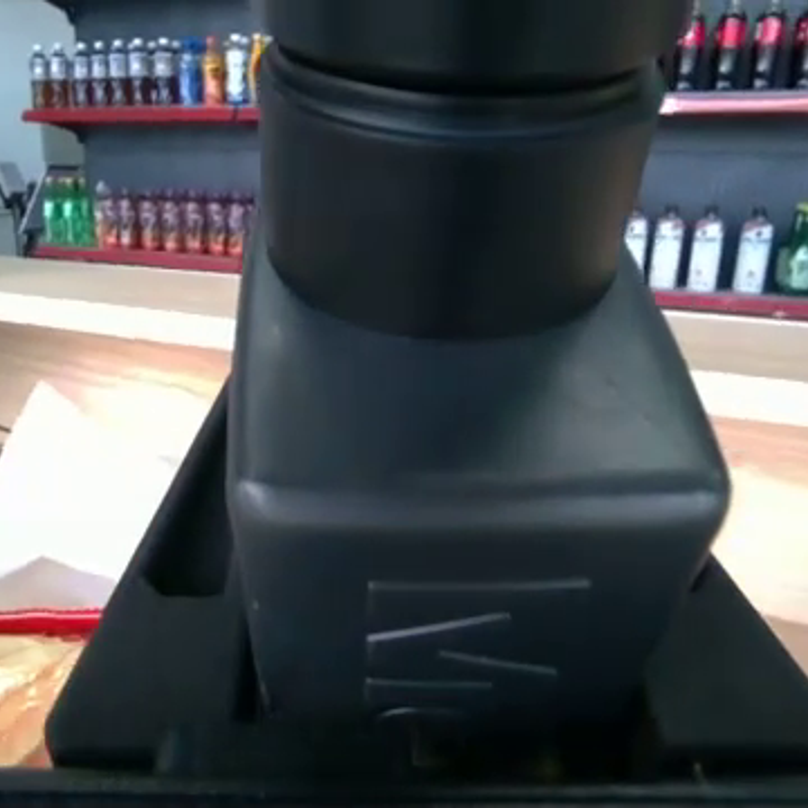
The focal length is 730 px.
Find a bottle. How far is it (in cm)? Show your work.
Pixel: (757, 234)
Edges: (747, 292), (762, 208)
Size in pixels = √((762 − 747)² + (292 − 208)²) = 85 px
True size ≈ 17.8 cm
Distance from the camera = focal length × true size / size in pixels = 730 × 17.8 / 85 = 152.9 cm
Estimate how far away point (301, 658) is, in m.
0.067
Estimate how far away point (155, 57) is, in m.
1.848
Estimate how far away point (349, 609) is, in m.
0.062
